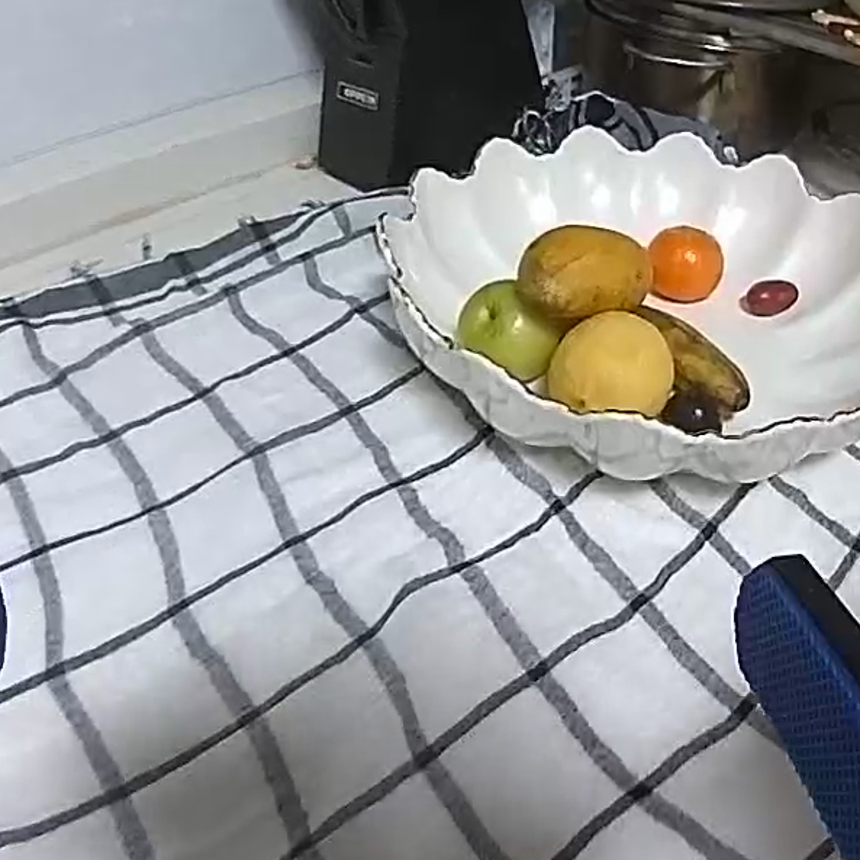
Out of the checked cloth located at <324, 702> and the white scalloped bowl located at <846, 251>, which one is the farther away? white scalloped bowl
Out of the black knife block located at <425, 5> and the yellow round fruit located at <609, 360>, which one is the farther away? black knife block
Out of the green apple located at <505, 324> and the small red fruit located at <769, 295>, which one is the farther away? small red fruit
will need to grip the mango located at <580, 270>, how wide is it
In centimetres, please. 4.3
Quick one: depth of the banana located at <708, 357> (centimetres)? 39.3
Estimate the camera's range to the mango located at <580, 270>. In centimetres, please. 38.6
